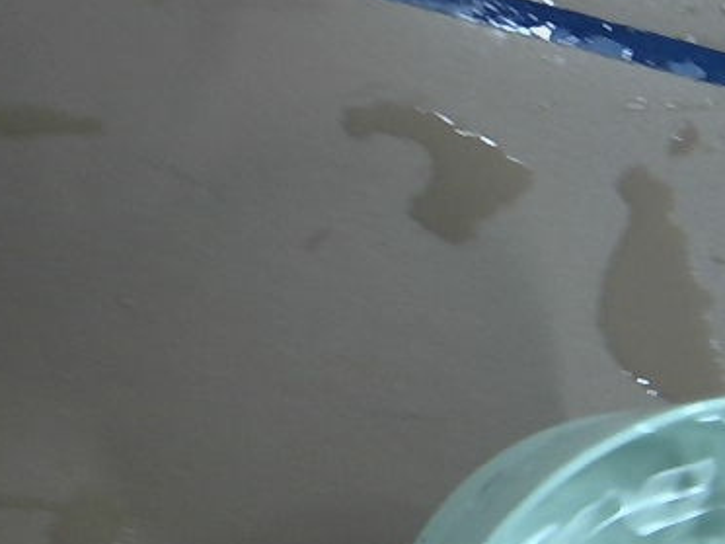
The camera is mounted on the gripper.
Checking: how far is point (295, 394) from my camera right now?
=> 23.1 cm
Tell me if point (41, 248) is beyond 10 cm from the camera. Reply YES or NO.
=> YES
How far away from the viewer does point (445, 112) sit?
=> 24.2 cm
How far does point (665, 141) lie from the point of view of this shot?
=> 25.9 cm
